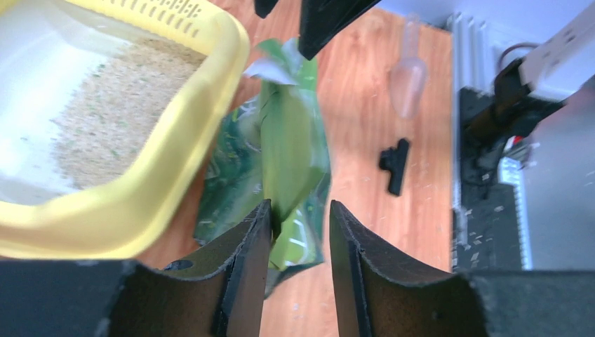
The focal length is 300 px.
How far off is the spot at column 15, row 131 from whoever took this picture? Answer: ~37.6 centimetres
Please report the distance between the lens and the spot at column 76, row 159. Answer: ~37.8 centimetres
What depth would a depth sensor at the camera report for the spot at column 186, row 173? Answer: ~32.1 centimetres
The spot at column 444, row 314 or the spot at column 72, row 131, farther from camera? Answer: The spot at column 72, row 131
